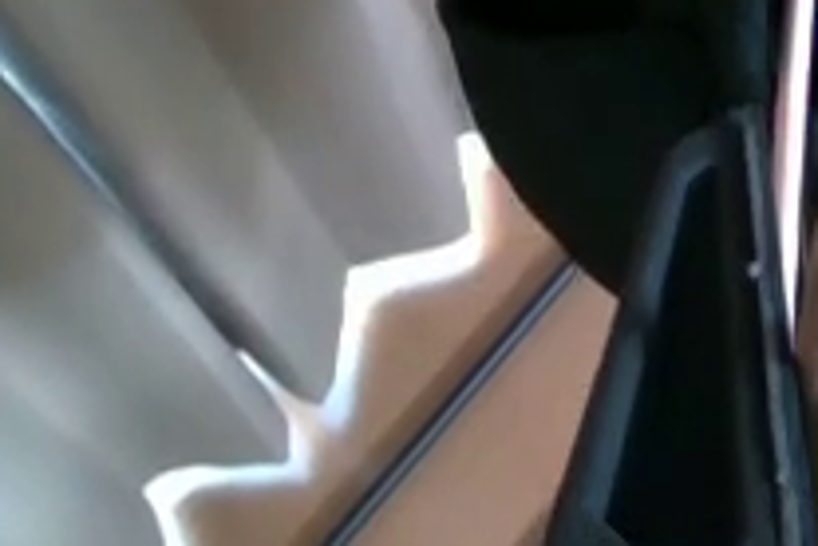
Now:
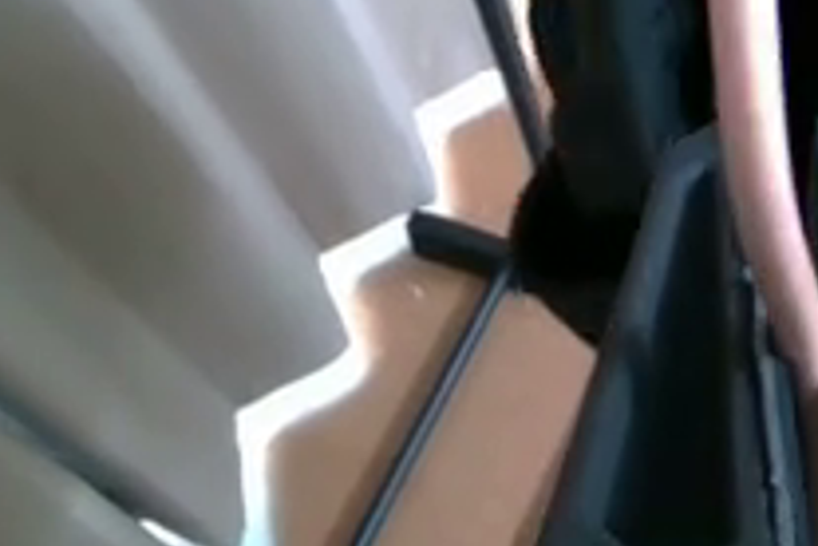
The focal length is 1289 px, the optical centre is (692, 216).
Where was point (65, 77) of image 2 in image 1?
out of view
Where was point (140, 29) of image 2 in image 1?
out of view
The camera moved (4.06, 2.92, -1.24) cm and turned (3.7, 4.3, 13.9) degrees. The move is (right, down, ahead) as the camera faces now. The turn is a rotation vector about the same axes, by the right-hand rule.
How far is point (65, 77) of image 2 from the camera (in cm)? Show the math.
Same point in image 1: out of view, so can't triangulate
Depth by eye ≈ 81.8 cm
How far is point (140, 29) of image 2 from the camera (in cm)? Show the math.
Same point in image 1: out of view, so can't triangulate
Depth by eye ≈ 86.1 cm
